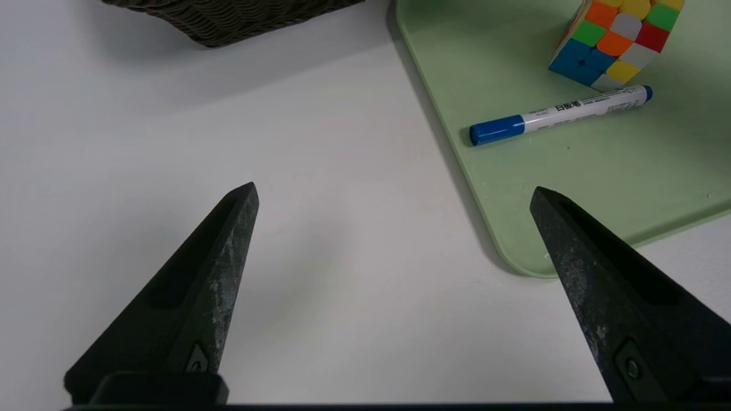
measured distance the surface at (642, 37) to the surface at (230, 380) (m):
0.365
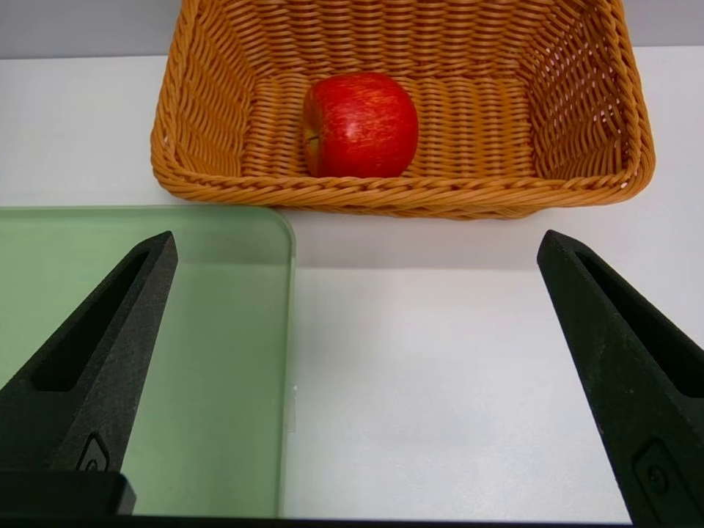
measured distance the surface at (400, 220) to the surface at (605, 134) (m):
0.142
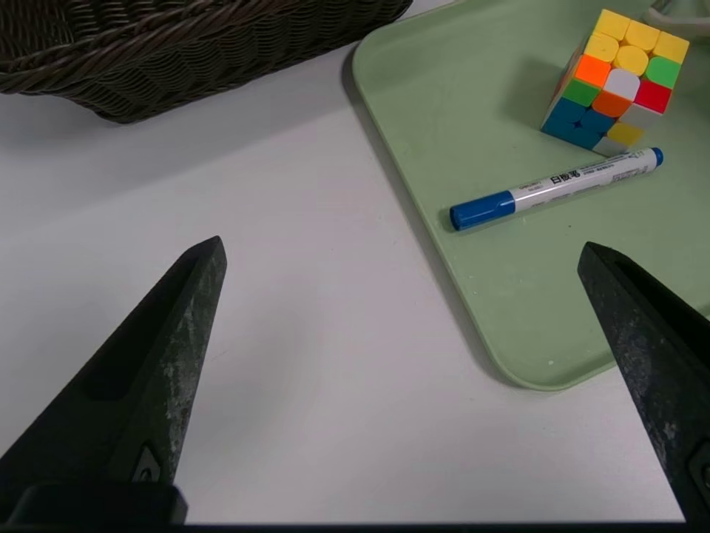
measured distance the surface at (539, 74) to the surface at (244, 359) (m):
0.281
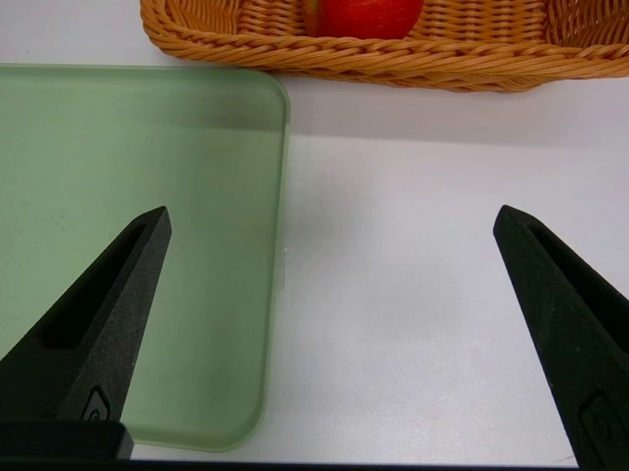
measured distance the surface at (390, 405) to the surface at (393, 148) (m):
0.180
